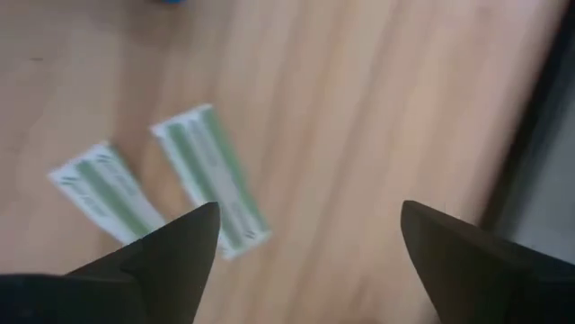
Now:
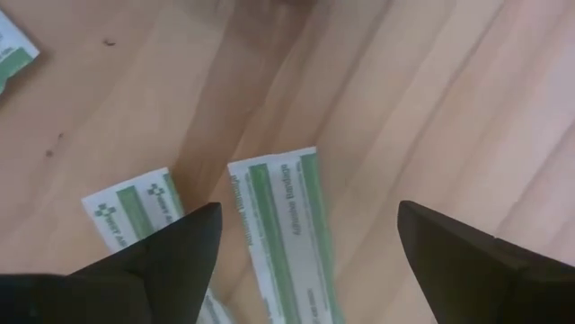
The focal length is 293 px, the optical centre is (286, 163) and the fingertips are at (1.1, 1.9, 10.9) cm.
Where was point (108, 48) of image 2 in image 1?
[36, 63]
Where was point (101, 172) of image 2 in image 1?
[58, 153]
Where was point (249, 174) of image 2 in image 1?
[168, 132]
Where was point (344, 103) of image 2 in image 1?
[222, 70]
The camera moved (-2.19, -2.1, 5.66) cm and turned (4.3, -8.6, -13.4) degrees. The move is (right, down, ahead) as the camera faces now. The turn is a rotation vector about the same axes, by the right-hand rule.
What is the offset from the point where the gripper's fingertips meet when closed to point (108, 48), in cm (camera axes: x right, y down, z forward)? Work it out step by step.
Match in image 1: (36, 63)
Lens distortion: small, but the parallax is too slight for a reliable depth
Depth ≈ 10.1 cm
Right of the camera = (x − centre x) × depth ÷ focal length = (108 − 286) × 10.1 ÷ 293 = -6.1 cm
Down from the camera = (y − centre y) × depth ÷ focal length = (48 − 163) × 10.1 ÷ 293 = -4.0 cm
Offset = (right, down, depth) − fingertips = (-6.1, -4.0, 10.1) − (1.1, 1.9, 10.9) = (-7.2, -5.9, -0.8) cm
Would closing now pinch that exact spot? no
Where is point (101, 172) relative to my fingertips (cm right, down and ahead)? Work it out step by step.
Match in image 1: (58, 153)
Lens distortion: small
Without the rotation = (58, 153) rotated by (-4.3, 8.6, 13.4) degrees = (127, 132)
Shift in y = 132 − 172 = -40 px
Pixels from centre = 132 − 163 = -31 px
Depth = (focal length × move down − pixels from centre × move ahead) ÷ shift = (293 × (-2.1) − (-31) × 5.66) ÷ (-40) = (-615.3 − (-175.46)) ÷ (-40) = -439.84 ÷ (-40) = 11.0 cm
Right of the camera ≈ -7.1 cm
Down from the camera ≈ 0.3 cm
Offset = (right, down, depth) − fingertips = (-7.1, 0.3, 11.0) − (1.1, 1.9, 10.9) = (-8.2, -1.6, 0.1) cm
Would closing now pinch that exact spot? no
